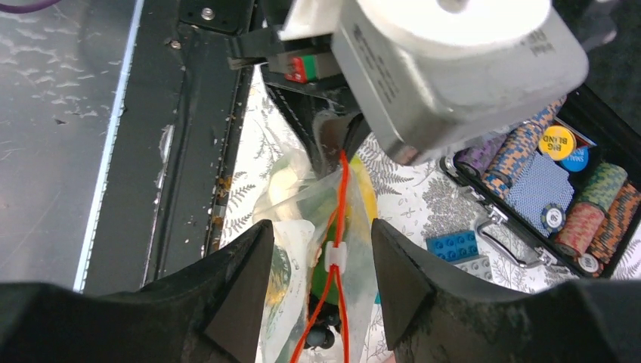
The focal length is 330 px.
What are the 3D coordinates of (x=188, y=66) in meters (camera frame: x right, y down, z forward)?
(-0.163, -0.144, 0.392)

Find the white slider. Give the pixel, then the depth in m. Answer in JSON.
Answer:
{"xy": [335, 258], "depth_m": 0.170}

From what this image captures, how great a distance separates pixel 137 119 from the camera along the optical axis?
0.376 metres

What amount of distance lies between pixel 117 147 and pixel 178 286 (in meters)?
0.367

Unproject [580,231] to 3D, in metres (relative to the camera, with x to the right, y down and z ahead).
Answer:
(0.350, 0.062, 0.441)

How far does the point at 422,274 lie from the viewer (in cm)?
8.1

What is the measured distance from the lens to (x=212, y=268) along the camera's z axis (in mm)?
88

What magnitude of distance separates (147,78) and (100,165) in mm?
114

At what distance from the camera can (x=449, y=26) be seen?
0.059 m

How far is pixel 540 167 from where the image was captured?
1.480 feet

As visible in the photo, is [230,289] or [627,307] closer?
[627,307]

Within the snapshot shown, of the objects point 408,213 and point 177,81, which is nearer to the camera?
point 177,81

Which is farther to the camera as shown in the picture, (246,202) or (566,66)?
(246,202)

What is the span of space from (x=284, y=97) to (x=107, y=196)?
0.960 ft

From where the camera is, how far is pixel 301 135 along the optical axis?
0.687 feet

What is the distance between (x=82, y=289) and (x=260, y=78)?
317mm

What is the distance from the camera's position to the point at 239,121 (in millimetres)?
403

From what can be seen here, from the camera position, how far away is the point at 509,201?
17.43 inches
